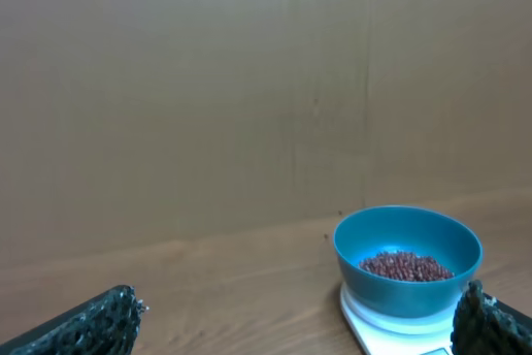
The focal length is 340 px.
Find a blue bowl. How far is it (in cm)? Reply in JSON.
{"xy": [381, 228], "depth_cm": 47.2}
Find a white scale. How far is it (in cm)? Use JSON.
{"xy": [405, 344], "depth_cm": 34.9}
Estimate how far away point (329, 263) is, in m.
0.531
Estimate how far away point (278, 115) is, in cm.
59.9
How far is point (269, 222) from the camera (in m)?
0.667
